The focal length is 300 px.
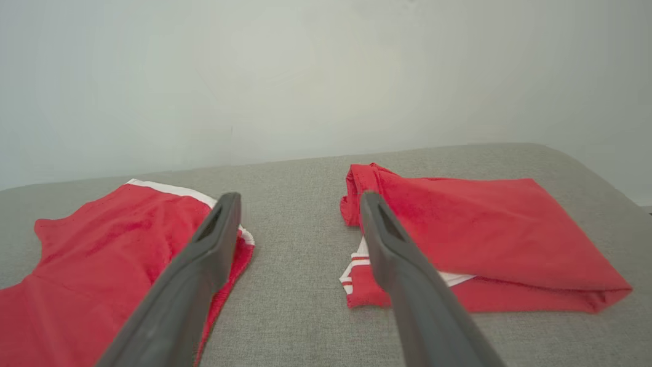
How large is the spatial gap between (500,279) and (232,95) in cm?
51.1

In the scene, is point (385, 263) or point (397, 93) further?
point (397, 93)

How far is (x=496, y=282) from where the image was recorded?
235 millimetres

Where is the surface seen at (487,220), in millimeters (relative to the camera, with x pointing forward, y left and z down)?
(254, -131, 30)

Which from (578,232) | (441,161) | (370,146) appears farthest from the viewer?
(370,146)

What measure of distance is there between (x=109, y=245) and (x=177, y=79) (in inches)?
14.13

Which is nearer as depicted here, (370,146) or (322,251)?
(322,251)

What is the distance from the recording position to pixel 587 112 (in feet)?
1.859

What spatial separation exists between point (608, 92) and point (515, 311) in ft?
1.819

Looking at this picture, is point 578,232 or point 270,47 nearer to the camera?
point 578,232

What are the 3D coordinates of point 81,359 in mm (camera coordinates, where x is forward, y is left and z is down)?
(206, 176, 127)

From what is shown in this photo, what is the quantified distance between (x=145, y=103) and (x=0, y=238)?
324 millimetres

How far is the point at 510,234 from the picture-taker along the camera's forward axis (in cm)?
24.7

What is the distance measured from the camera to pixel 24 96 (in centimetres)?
56.8

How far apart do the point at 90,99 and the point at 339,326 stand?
65.6 centimetres

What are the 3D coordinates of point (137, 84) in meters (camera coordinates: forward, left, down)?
(0.552, 0.365, -0.192)

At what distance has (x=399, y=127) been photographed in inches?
23.29

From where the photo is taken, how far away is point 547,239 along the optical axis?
0.799ft

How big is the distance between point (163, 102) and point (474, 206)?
57.2 cm

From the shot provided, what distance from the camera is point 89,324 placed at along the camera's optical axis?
230 mm

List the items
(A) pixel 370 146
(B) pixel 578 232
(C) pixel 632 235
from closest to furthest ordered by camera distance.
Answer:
(B) pixel 578 232, (C) pixel 632 235, (A) pixel 370 146

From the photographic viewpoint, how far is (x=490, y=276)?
23.3 centimetres

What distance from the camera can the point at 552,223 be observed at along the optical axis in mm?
257
